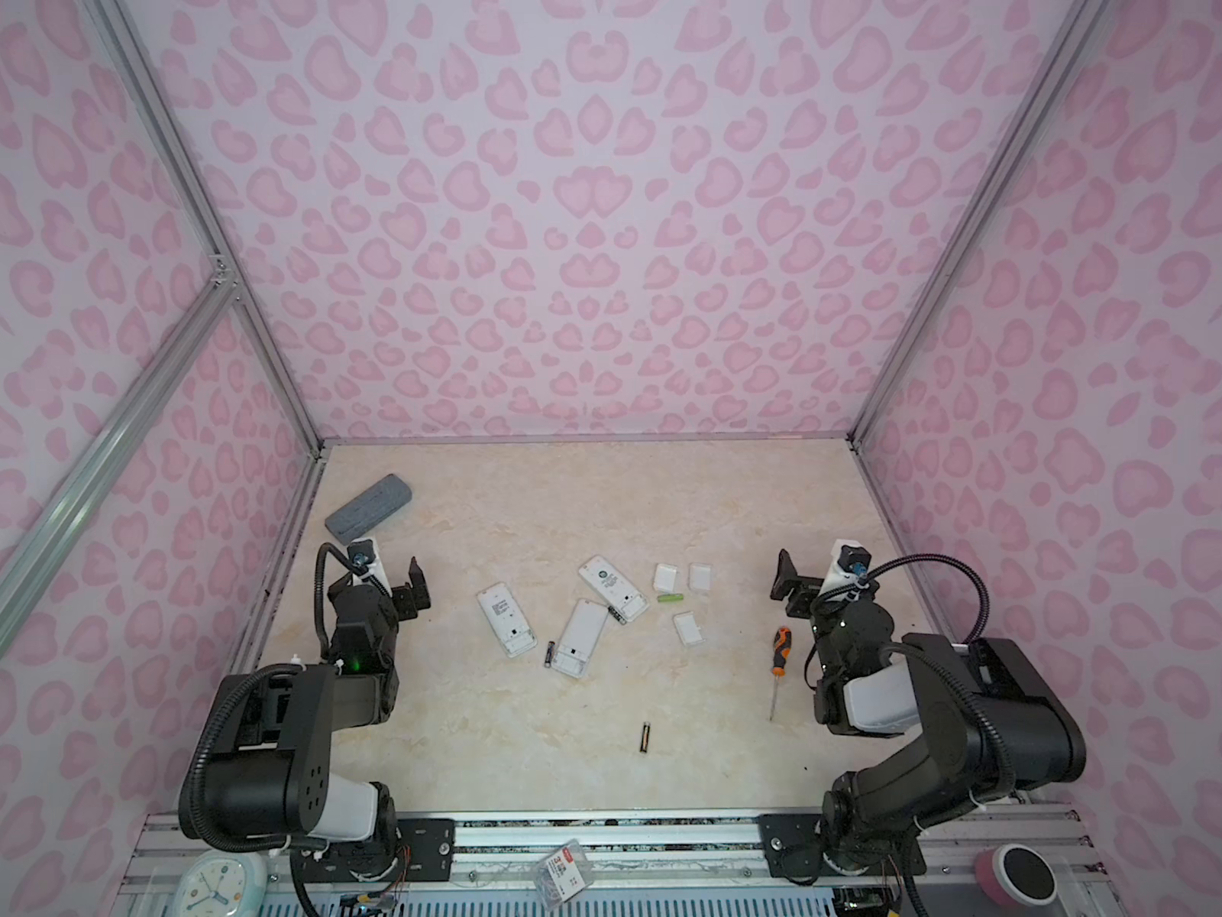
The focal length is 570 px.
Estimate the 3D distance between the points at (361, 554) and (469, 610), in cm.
25.2
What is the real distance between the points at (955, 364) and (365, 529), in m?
1.091
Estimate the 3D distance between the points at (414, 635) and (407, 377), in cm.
50.7
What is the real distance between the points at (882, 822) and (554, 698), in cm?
44.3
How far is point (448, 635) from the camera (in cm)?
94.4
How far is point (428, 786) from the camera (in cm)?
79.8
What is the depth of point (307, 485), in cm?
119.8
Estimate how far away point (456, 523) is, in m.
1.091
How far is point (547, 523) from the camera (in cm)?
109.7
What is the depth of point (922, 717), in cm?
51.2
